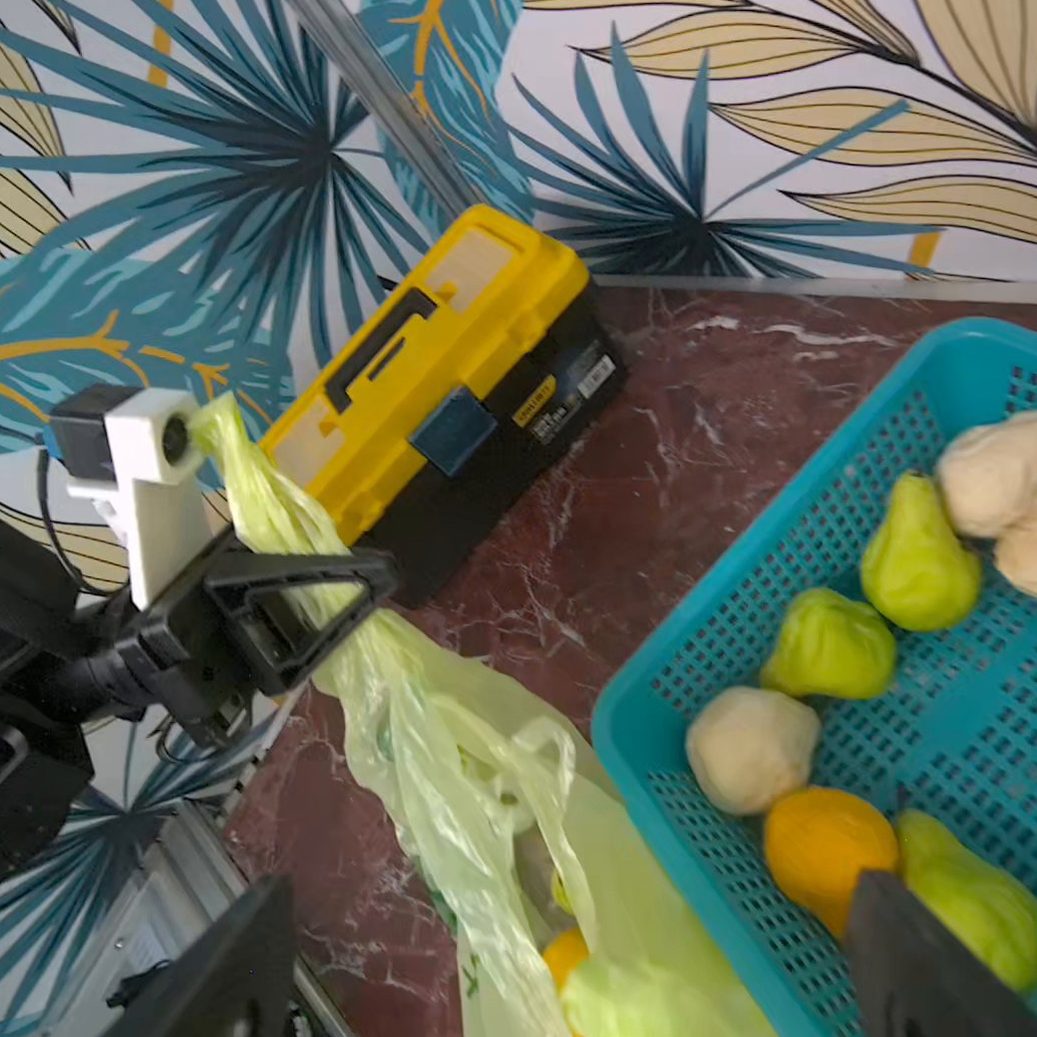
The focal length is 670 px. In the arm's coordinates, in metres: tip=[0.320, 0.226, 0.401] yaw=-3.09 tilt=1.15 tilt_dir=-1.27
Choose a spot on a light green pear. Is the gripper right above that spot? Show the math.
Light green pear: pixel (919, 569)
Going straight down, the gripper lands at: (906, 1008)
Offset right in the image: about 0.070 m
Offset up in the image: about 0.205 m
Image right, in the arm's axes = (cos(yaw), sin(yaw)) = (cos(-3.09), sin(-3.09)) = (-0.999, -0.052)
Image up, in the arm's axes = (-sin(yaw), cos(yaw)) = (0.052, -0.999)
Move = offset right * image right + offset up * image up = 0.070 * (-0.999, -0.052) + 0.205 * (0.052, -0.999) = (-0.059, -0.208) m
Target = tip + move = (0.320, 0.226) + (-0.059, -0.208) = (0.261, 0.018) m
Length of the move = sqrt((-0.059)^2 + (-0.208)^2) = 0.216 m
Lined up (within 0.02 m)? 0.216 >= 0.02, so no
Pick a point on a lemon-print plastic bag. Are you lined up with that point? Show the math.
Lemon-print plastic bag: pixel (421, 748)
Going straight down, the gripper lands at: (906, 1008)
Offset right in the image: about -0.157 m
Offset up in the image: about 0.086 m
Image right, in the arm's axes = (cos(yaw), sin(yaw)) = (cos(-3.09), sin(-3.09)) = (-0.999, -0.052)
Image up, in the arm's axes = (-sin(yaw), cos(yaw)) = (0.052, -0.999)
Move = offset right * image right + offset up * image up = -0.157 * (-0.999, -0.052) + 0.086 * (0.052, -0.999) = (0.161, -0.078) m
Target = tip + move = (0.320, 0.226) + (0.161, -0.078) = (0.481, 0.148) m
Length of the move = sqrt(0.161^2 + (-0.078)^2) = 0.179 m
Lined up (within 0.02 m)? 0.179 >= 0.02, so no
